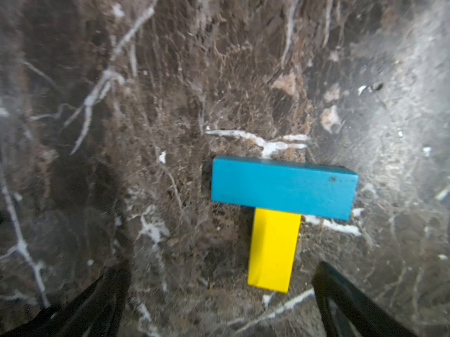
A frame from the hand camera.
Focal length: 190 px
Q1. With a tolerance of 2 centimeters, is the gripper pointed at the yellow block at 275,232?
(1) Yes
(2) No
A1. (2)

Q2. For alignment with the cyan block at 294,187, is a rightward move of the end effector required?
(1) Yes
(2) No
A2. (1)

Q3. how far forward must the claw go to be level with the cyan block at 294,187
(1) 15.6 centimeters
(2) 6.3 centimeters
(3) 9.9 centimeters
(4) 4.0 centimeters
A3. (4)

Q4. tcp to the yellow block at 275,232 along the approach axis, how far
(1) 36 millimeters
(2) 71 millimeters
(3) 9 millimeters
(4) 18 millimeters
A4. (1)

